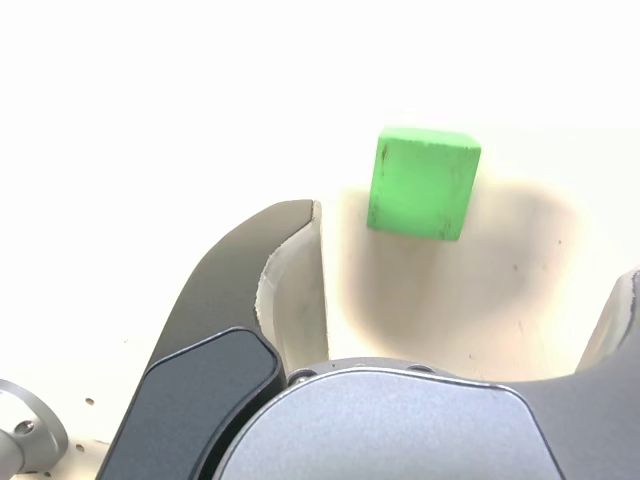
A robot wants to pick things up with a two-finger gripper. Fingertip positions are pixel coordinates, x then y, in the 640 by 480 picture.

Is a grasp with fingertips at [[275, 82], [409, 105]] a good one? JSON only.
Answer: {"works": false, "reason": "finger_hits_object"}

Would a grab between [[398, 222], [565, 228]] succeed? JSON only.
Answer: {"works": false, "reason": "finger_hits_object"}

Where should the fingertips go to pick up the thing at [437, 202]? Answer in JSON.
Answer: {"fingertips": [[352, 164], [486, 182]]}

